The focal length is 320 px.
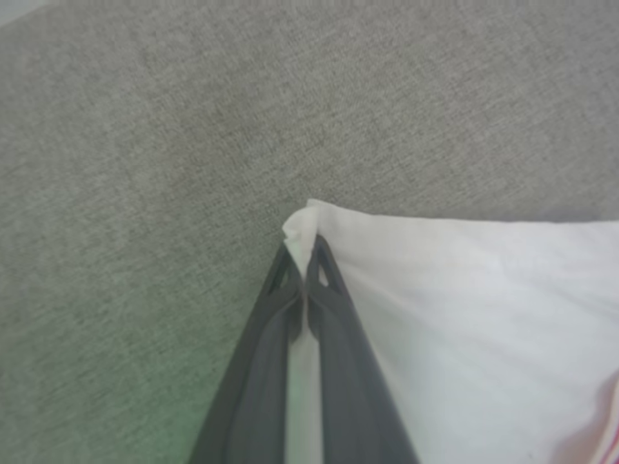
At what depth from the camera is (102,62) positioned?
0.270ft

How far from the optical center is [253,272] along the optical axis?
0.087 metres

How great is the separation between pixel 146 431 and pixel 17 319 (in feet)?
0.149

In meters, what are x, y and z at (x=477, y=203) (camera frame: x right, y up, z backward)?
(0.050, 0.008, -0.091)

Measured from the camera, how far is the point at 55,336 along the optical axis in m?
0.084

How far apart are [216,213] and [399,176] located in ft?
0.168

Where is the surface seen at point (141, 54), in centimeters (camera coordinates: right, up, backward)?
(-4.5, 4.7, -8.3)

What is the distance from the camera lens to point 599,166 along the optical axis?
0.301 ft

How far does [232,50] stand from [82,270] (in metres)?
0.070

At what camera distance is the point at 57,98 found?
8.2 centimetres

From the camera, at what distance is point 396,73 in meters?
0.086

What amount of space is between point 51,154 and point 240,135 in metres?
0.049

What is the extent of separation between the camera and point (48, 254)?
0.083 m

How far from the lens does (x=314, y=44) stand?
8.5 centimetres

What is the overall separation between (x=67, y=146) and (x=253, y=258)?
0.057 meters

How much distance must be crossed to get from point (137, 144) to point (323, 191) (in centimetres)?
5.0

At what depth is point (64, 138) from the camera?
3.23 inches

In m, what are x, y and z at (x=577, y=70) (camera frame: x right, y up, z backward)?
(0.082, 0.049, -0.089)
